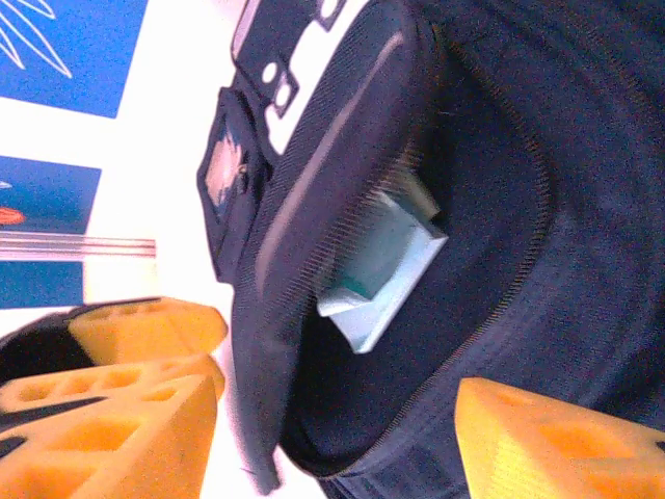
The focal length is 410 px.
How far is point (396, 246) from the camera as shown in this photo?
0.608 feet

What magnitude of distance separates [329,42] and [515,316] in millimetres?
178

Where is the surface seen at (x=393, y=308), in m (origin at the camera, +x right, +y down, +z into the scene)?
(0.030, 0.028, 0.196)

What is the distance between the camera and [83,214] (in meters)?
0.771

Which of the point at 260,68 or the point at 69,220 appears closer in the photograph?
the point at 260,68

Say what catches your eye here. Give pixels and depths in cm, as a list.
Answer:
- flat teal-and-white packet (384, 272): 19.2 cm

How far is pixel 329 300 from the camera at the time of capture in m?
0.207

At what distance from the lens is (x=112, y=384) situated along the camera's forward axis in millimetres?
119

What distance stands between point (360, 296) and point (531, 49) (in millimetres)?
125

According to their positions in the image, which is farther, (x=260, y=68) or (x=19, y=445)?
(x=260, y=68)

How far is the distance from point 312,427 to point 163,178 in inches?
23.79

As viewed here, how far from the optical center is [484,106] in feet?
0.542

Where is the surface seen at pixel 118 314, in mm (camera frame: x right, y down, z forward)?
(-92, 28, 176)

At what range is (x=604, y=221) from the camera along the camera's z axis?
13.3 cm

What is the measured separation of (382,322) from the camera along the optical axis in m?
0.202

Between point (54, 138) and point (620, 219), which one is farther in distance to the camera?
point (54, 138)

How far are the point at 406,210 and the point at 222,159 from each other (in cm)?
21.7

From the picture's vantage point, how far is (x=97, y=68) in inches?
19.49
